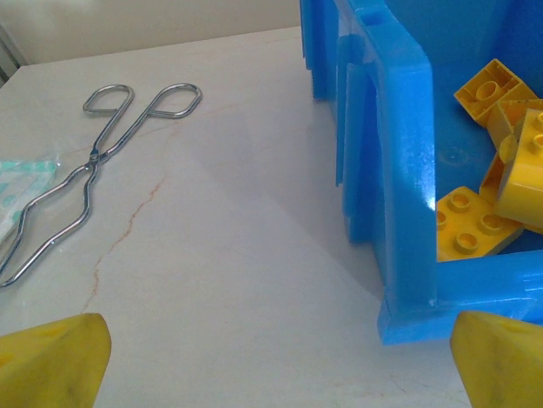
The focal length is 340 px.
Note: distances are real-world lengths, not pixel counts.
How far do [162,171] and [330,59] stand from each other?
0.136 meters

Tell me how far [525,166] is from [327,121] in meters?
0.141

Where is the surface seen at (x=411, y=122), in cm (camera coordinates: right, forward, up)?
(3.5, 8.4, 2.0)

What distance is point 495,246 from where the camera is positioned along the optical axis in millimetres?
146

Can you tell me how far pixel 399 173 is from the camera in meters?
0.089

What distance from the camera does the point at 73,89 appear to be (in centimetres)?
33.6

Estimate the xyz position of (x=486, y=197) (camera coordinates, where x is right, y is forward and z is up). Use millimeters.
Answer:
(109, 172, 4)

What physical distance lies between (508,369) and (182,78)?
12.75 inches

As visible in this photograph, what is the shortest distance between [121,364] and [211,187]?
0.112m

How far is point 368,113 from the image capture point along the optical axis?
114mm

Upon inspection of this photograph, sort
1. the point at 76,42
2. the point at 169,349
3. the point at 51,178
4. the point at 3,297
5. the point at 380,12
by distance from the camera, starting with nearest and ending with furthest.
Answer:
the point at 380,12 → the point at 169,349 → the point at 3,297 → the point at 51,178 → the point at 76,42

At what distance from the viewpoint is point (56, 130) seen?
0.290 metres

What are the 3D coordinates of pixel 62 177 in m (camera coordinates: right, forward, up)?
(-0.151, 0.245, 0.019)

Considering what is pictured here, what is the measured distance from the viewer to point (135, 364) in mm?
154

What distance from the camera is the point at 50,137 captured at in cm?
28.4

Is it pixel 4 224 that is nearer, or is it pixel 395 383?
pixel 395 383

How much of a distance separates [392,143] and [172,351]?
0.131 metres

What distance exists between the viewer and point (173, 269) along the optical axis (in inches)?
7.28

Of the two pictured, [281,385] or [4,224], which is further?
[4,224]

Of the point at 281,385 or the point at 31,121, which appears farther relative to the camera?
the point at 31,121

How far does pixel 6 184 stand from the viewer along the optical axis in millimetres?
240

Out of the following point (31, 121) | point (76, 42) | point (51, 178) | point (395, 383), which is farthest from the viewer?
point (76, 42)

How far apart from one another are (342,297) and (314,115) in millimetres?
148
